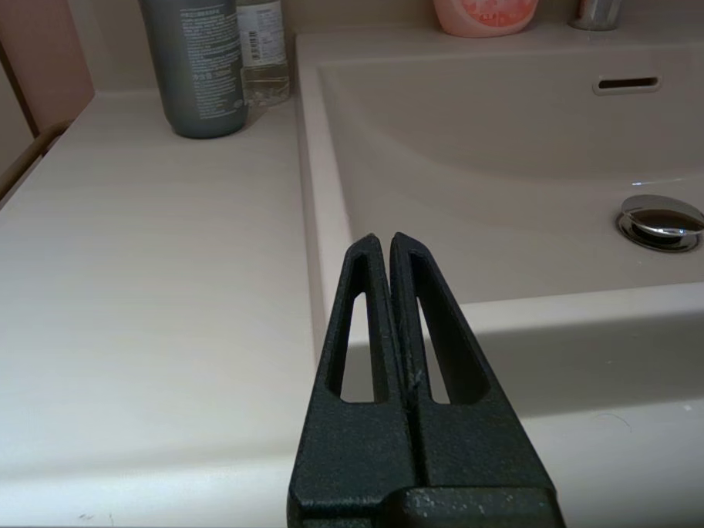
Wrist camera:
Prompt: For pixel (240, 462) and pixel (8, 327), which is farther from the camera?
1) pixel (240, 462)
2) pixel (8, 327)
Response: 2) pixel (8, 327)

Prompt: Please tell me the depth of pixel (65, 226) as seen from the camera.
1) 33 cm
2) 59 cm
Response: 1) 33 cm

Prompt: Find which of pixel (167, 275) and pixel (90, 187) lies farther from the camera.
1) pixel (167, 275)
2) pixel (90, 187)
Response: 2) pixel (90, 187)

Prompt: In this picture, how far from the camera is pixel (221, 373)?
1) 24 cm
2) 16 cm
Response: 1) 24 cm

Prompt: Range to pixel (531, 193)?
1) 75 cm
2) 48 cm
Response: 2) 48 cm

